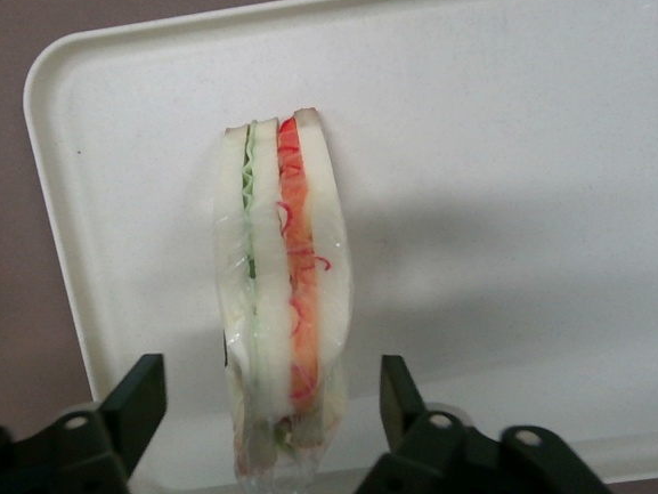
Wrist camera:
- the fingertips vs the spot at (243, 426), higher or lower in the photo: Higher
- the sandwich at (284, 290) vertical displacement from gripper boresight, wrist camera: Up: 0.032 m
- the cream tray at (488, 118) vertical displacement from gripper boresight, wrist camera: Up: 0.095 m
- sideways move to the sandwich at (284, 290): Right: 0.004 m
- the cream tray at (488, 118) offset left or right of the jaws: Right: 0.101 m
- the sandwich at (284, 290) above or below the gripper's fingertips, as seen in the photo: Above
